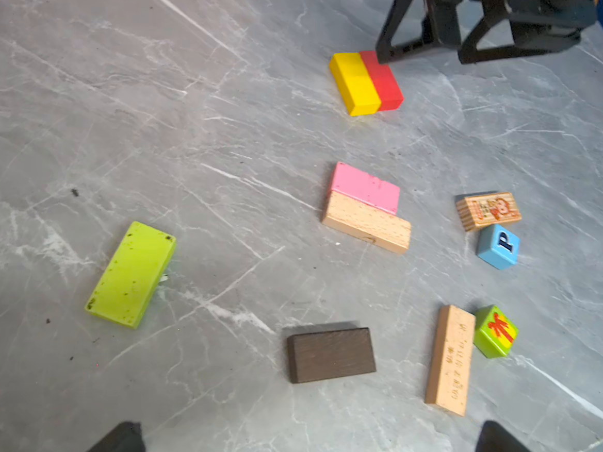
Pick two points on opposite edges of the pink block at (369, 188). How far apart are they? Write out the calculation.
Real span ≈ 6.1 cm
Endpoints: (333, 175), (398, 200)
Span in the image = √((398 − 333)² + (200 − 175)²) = 70 px
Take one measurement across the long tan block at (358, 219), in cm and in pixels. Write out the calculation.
Real span ≈ 7.6 cm
Endpoints: (327, 207), (409, 240)
Span in the image = √((409 − 327)² + (240 − 207)²) = 88 px
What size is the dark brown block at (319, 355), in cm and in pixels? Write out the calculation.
Real span ≈ 6.1 cm
Endpoints: (289, 360), (372, 348)
Span in the image = √((372 − 289)² + (360 − 348)²) = 84 px
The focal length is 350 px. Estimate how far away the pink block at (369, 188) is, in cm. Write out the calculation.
Depth = focal length × real span / span in the image = 350 × 6.1 / 70 = 30.5 cm
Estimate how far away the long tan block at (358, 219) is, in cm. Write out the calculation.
Depth = focal length × real span / span in the image = 350 × 7.6 / 88 = 30.2 cm
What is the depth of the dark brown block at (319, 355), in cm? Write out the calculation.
Depth = focal length × real span / span in the image = 350 × 6.1 / 84 = 25.4 cm
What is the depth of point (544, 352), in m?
0.314
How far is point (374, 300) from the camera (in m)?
0.283
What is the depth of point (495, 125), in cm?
40.5
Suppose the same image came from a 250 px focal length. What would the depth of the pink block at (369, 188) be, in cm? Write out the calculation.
Depth = focal length × real span / span in the image = 250 × 6.1 / 70 = 21.8 cm
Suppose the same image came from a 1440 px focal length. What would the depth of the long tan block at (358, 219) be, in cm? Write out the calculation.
Depth = focal length × real span / span in the image = 1440 × 7.6 / 88 = 124.4 cm
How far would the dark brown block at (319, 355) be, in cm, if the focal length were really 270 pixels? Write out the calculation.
Depth = focal length × real span / span in the image = 270 × 6.1 / 84 = 19.6 cm
